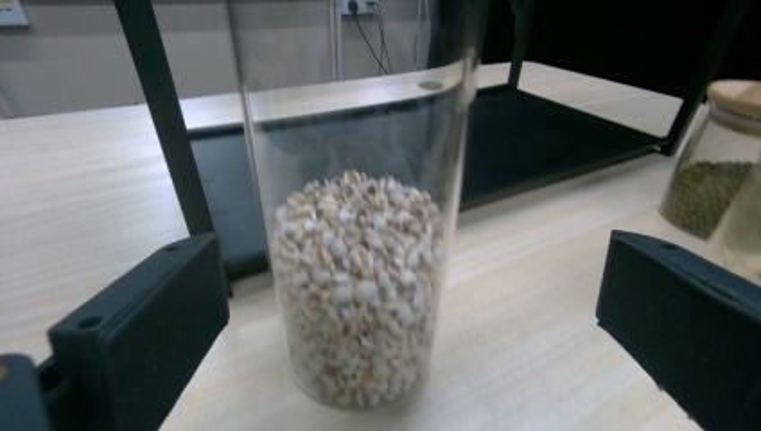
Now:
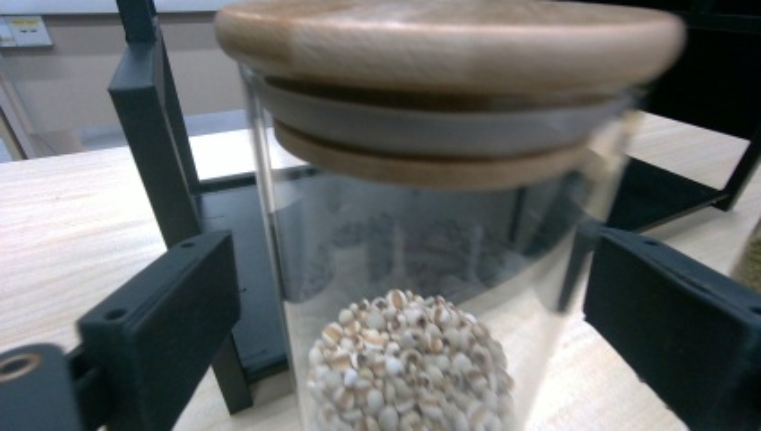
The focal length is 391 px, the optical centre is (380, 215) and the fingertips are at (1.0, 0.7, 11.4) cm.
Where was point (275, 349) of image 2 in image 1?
[254, 247]
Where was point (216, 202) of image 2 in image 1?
[200, 148]
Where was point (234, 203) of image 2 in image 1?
[218, 150]
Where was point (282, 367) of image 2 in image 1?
[261, 265]
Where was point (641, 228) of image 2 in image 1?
[590, 166]
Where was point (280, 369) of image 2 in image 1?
[260, 268]
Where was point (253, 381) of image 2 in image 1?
[234, 279]
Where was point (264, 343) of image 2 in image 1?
[244, 246]
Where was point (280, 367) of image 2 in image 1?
[260, 265]
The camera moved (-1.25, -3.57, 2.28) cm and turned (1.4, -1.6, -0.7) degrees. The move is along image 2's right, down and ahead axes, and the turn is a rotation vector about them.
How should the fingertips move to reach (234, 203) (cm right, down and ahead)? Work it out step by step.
In image 1: (218, 150)
Lens distortion: small
Without the rotation = (218, 150) rotated by (-1.4, 1.6, 0.7) degrees = (232, 159)
Parallax in y = 159 - 203 = -44 px
Pixels from centre = 159 - 215 = -56 px
Depth = (focal length * move down - pixels from centre * move ahead) / parallax = (391 * (-3.57) - (-56) * 2.28) / (-44) = (-1395.87 - (-127.68)) / (-44) = -1268.19 / (-44) = 28.8 cm
Right of the camera = (x - centre x) * depth / focal length = (234 - 380) * 28.8 / 391 = -10.8 cm
Down from the camera = (y - centre y) * depth / focal length = (203 - 215) * 28.8 / 391 = -0.9 cm
Offset = (right, down, depth) - fingertips = (-10.8, -0.9, 28.8) - (1.0, 0.7, 11.4) = (-11.8, -1.6, 17.4) cm
Between the fingers? no
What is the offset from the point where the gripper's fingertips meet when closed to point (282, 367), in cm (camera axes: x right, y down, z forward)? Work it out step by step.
In image 1: (261, 265)
Lens distortion: small
Without the rotation = (261, 265) rotated by (-1.4, 1.6, 0.7) degrees = (272, 273)
Parallax in y = 273 - 367 = -94 px
Pixels from centre = 273 - 215 = 58 px
Depth = (focal length * move down - pixels from centre * move ahead) / parallax = (391 * (-3.57) - 58 * 2.28) / (-94) = (-1395.87 - 132.24) / (-94) = -1528.11 / (-94) = 16.3 cm
Right of the camera = (x - centre x) * depth / focal length = (282 - 380) * 16.3 / 391 = -4.1 cm
Down from the camera = (y - centre y) * depth / focal length = (367 - 215) * 16.3 / 391 = 6.3 cm
Offset = (right, down, depth) - fingertips = (-4.1, 6.3, 16.3) - (1.0, 0.7, 11.4) = (-5.1, 5.6, 4.9) cm
Between the fingers? no
